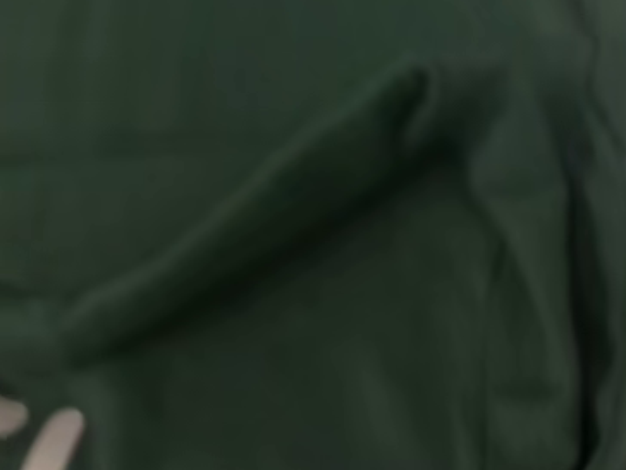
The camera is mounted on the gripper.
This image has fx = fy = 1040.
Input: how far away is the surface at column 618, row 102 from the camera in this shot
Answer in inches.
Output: Roughly 11.6 in.
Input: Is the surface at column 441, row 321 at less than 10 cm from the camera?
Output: No.
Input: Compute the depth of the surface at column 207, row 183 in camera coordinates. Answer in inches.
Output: Roughly 13.5 in.
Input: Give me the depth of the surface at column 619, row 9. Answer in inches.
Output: Roughly 12.0 in.
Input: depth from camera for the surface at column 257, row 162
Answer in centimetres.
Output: Roughly 33.7 cm.
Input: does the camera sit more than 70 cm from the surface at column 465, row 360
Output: No.
